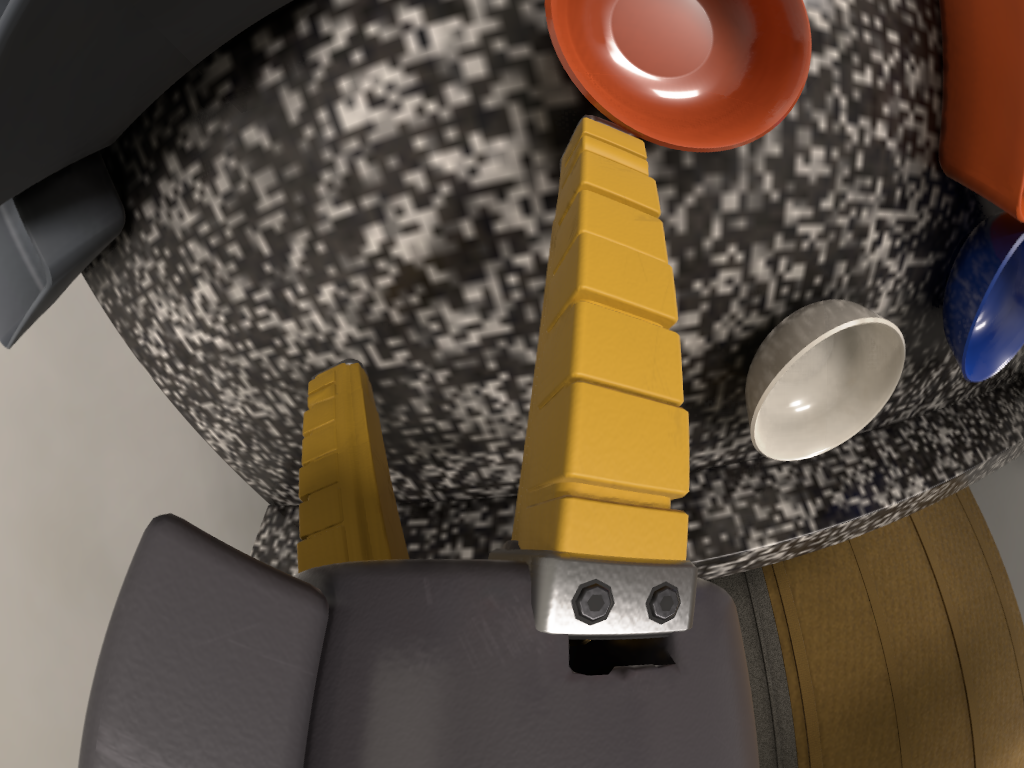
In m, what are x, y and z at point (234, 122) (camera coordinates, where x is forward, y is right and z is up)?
(0.096, -0.098, 0.093)

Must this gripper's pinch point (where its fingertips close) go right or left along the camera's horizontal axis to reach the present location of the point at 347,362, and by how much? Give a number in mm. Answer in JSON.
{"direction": "left", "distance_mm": 63}

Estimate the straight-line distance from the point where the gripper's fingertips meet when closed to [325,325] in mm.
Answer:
84

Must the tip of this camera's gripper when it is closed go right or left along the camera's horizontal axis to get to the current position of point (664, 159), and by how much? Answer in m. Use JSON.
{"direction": "right", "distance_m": 0.048}

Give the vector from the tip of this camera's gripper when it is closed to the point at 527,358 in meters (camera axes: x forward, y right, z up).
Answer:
(0.029, 0.005, -0.004)

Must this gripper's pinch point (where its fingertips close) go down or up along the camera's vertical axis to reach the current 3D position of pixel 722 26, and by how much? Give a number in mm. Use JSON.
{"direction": "up", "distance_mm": 88}

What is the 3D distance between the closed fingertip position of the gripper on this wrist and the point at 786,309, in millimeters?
121

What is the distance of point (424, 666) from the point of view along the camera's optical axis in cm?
3.1

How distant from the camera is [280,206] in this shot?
12.1 cm

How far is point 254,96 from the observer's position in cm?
9.1

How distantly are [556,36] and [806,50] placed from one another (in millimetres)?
66

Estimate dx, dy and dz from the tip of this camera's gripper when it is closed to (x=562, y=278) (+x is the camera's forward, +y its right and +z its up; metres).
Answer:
(-0.079, 0.007, 0.002)

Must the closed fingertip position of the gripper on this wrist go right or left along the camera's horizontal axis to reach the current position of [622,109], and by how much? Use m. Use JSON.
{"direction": "right", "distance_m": 0.027}

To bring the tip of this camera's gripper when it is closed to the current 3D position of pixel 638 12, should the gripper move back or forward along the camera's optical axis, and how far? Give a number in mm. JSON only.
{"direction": "back", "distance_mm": 67}

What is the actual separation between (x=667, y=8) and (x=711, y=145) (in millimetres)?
46

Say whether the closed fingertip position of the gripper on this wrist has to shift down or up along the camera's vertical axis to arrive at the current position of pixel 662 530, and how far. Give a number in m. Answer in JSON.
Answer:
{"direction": "down", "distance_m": 0.032}

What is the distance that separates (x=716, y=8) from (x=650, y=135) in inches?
2.14

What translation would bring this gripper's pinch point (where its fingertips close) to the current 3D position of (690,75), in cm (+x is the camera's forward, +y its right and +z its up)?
(-5.6, 5.1, 7.5)

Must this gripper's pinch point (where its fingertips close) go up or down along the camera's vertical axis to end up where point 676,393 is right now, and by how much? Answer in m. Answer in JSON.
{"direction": "down", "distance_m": 0.017}

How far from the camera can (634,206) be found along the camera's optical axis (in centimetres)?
6.8
